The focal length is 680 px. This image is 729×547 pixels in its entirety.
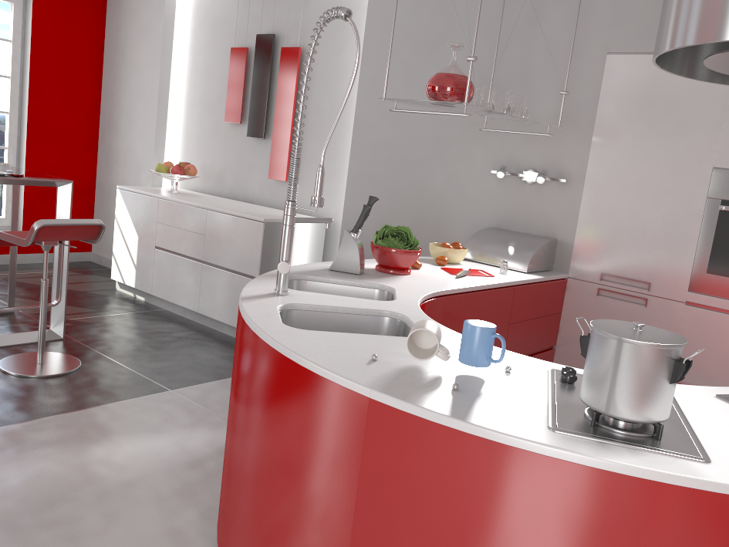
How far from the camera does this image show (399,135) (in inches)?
171

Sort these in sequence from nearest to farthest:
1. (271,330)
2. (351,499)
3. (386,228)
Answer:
(351,499) → (271,330) → (386,228)

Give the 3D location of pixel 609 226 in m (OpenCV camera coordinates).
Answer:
(1.26, -0.24, 3.52)

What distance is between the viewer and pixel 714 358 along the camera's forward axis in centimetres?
324

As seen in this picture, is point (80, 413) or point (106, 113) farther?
point (106, 113)

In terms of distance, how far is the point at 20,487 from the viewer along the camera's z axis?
8.38ft

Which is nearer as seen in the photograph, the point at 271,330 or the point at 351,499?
the point at 351,499

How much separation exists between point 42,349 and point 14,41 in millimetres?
3536

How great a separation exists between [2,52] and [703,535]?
6490 millimetres

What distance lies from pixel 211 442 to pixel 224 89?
352 cm

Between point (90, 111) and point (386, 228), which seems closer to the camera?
point (386, 228)

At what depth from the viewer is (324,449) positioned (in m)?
1.57

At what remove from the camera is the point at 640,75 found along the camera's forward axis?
3.38 metres

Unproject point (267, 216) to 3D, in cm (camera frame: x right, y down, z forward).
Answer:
(-66, -39, 467)

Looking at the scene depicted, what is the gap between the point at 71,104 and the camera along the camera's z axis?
6.37 meters

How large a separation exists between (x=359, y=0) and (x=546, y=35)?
161 centimetres

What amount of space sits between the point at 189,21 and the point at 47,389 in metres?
3.75

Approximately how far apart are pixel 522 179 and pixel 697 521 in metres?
2.76

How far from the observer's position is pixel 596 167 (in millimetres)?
3546

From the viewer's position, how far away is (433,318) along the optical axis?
8.91 feet

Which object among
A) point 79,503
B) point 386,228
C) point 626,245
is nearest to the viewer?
point 79,503

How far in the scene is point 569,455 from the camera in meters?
1.27

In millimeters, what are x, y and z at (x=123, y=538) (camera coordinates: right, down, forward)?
(-814, 895, 2323)
